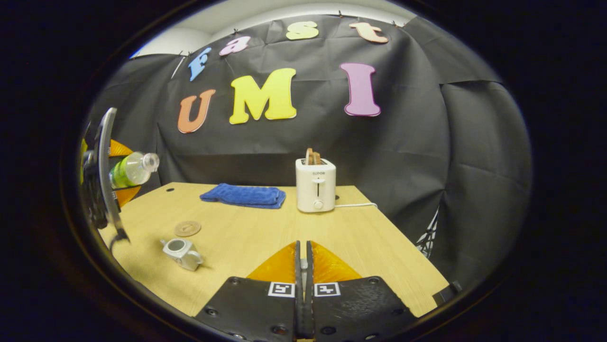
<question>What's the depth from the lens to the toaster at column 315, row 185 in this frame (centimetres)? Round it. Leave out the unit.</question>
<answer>46</answer>
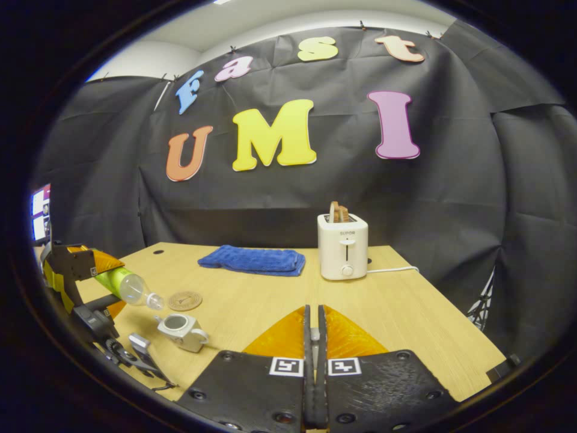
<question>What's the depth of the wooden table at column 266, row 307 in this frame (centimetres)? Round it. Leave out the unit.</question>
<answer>38</answer>
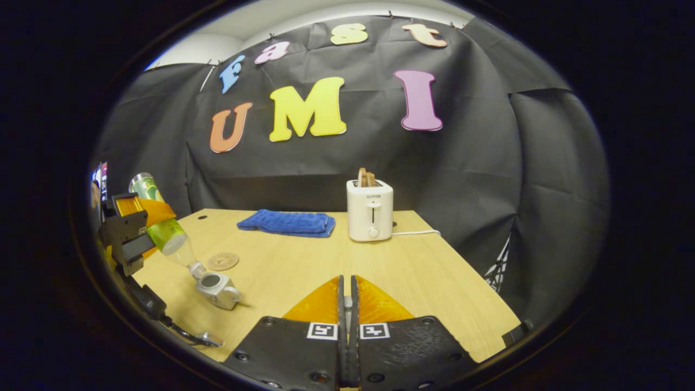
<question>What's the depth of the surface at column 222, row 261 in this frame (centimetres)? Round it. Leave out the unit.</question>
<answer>37</answer>
